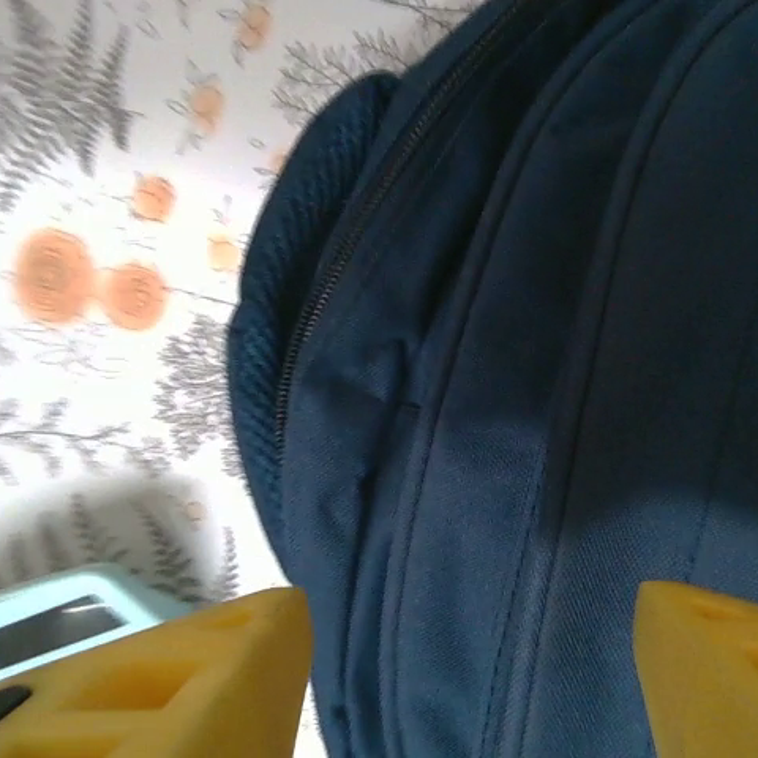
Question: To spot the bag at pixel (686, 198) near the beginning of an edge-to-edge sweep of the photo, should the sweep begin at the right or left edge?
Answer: right

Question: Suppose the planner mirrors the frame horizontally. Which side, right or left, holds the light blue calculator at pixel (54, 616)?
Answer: right

